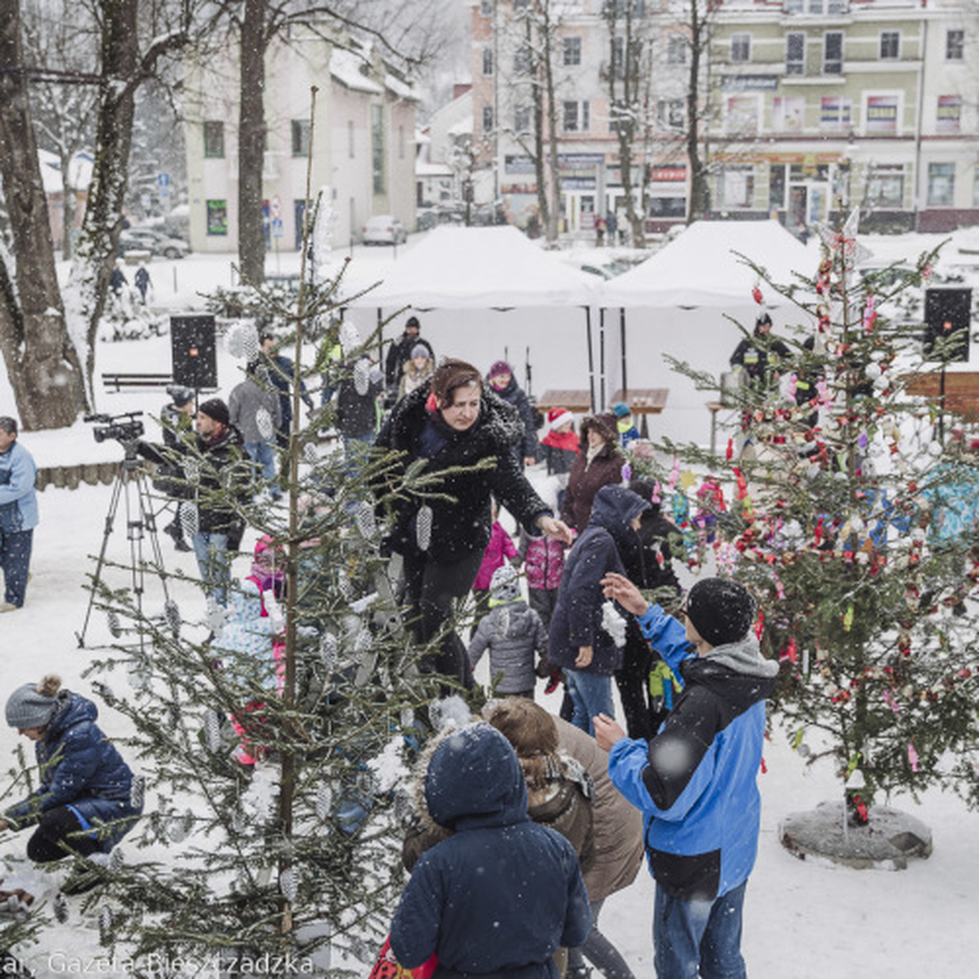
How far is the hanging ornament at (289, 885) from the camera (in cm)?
396.9
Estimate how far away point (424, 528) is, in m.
5.043
